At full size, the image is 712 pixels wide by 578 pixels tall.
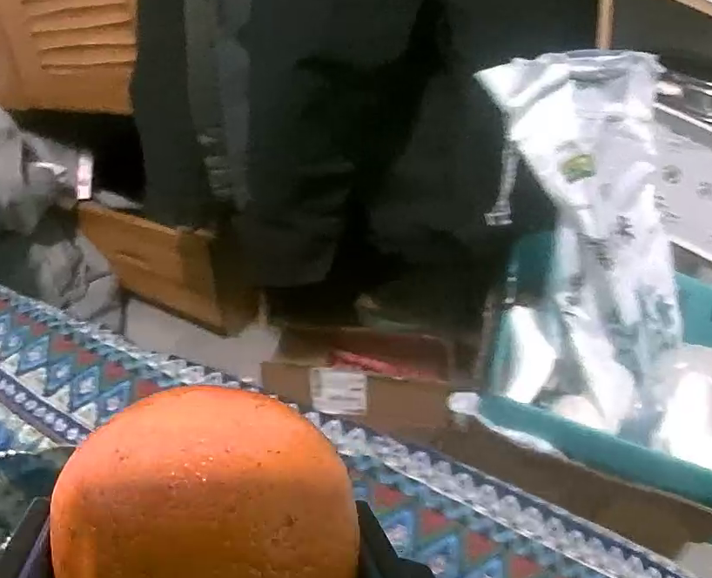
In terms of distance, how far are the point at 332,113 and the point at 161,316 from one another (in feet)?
2.171

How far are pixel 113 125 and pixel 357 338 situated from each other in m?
0.654

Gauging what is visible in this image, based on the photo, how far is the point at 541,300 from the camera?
55.7 cm

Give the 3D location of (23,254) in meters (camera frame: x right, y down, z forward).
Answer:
(-0.565, -0.077, 0.805)

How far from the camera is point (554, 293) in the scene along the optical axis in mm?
504

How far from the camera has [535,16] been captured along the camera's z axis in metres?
0.474

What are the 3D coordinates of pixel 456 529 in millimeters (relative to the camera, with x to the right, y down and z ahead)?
(73, 150, 322)

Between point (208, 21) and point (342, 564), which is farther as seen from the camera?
point (208, 21)

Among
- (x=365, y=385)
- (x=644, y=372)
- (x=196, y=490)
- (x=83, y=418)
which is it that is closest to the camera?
(x=196, y=490)

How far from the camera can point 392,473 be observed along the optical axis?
0.347 m

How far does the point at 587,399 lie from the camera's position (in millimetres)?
487

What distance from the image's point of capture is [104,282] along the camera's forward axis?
938 millimetres

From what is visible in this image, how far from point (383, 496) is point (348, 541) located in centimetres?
26.3

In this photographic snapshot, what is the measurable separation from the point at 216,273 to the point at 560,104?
0.609 m

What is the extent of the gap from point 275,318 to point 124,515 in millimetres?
854

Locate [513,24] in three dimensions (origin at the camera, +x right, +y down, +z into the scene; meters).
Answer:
(0.168, -0.254, 0.463)

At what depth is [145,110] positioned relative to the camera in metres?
0.601

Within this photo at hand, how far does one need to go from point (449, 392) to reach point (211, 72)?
0.484 metres

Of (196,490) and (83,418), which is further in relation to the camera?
(83,418)

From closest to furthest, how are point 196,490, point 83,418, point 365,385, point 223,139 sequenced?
point 196,490, point 83,418, point 223,139, point 365,385

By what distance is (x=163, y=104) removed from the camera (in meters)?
0.581

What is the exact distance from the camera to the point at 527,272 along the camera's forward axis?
56.7 cm

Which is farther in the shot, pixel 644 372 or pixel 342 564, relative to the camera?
pixel 644 372
